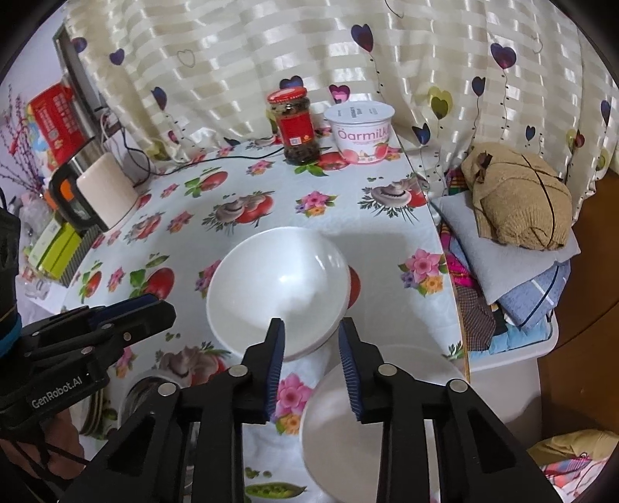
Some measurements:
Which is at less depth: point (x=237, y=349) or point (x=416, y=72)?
point (x=237, y=349)
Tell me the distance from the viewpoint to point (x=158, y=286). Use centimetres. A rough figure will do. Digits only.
30
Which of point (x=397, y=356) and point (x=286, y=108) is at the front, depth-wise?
point (x=397, y=356)
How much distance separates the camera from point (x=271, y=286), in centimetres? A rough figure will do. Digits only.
21
